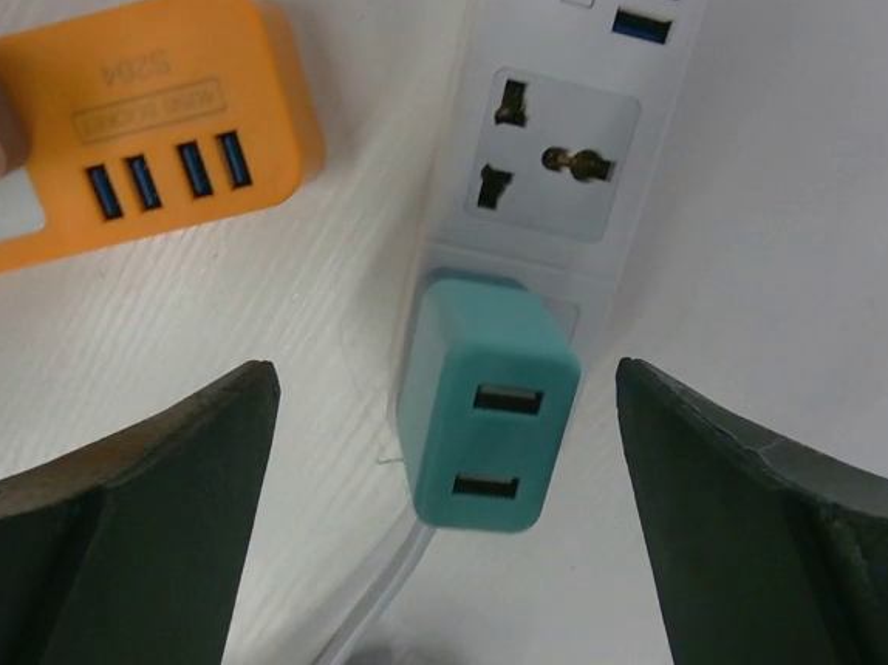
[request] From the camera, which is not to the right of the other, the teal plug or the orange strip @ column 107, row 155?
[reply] the orange strip
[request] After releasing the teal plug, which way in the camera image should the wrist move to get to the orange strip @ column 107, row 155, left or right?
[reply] left
